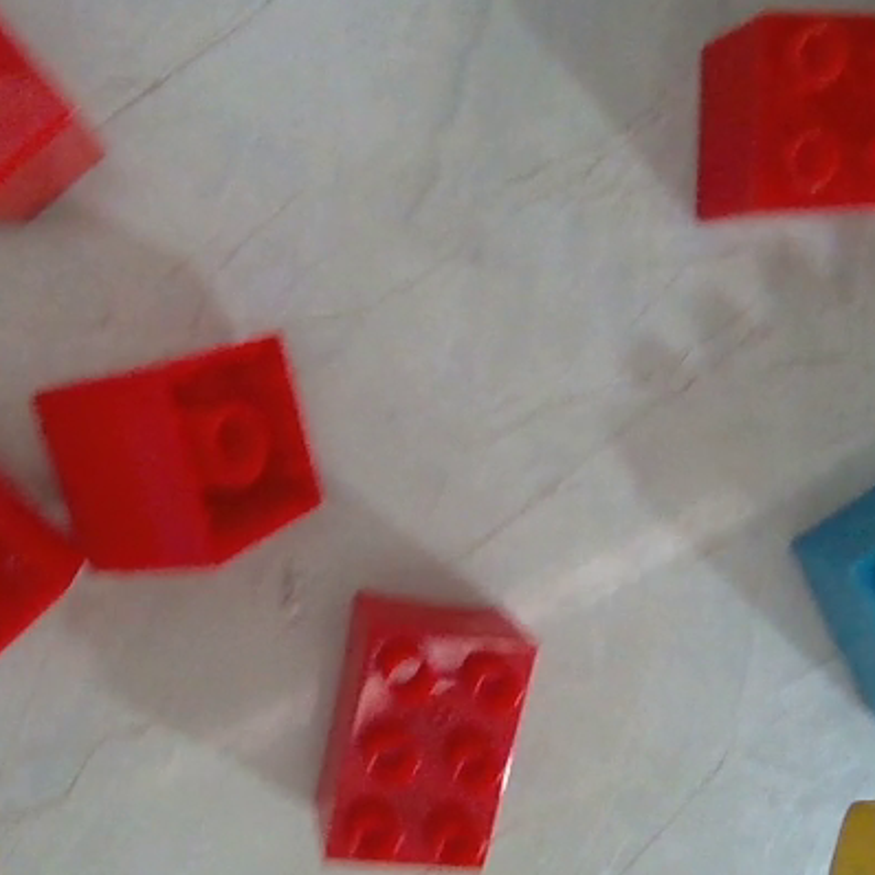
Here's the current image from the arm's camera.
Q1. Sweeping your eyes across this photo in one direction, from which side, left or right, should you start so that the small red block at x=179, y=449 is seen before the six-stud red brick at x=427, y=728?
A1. Left.

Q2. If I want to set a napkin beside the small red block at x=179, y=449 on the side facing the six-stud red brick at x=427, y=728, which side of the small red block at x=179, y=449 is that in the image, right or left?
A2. Right.

